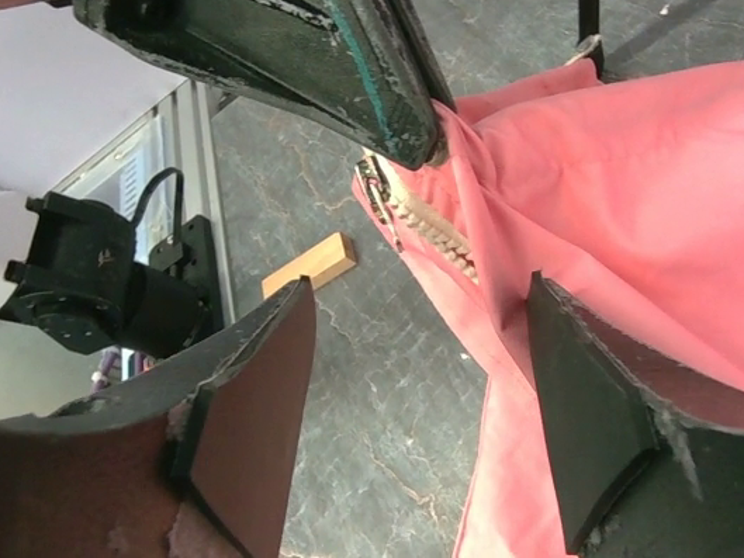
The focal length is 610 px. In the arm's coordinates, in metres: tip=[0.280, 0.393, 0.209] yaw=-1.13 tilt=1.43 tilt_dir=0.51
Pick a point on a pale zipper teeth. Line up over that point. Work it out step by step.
Pale zipper teeth: at (431, 228)
Where the gripper would land: (610, 434)
Error right in the picture ≈ 0.003 m
Error up in the picture ≈ 0.018 m
Picture right, in the arm's axes = (cos(yaw), sin(yaw)) = (cos(-1.13), sin(-1.13)) = (0.427, -0.904)
Picture up, in the arm's axes = (-sin(yaw), cos(yaw)) = (0.904, 0.427)
Move = error right * picture right + error up * picture up = 0.003 * (0.427, -0.904) + 0.018 * (0.904, 0.427) = (0.018, 0.005) m
Goal = tip + move = (0.280, 0.393) + (0.018, 0.005) = (0.298, 0.398) m
Distance to move = sqrt(0.018^2 + 0.005^2) = 0.019 m
Already lined up (within 0.02 m)? 0.019 < 0.02, so yes
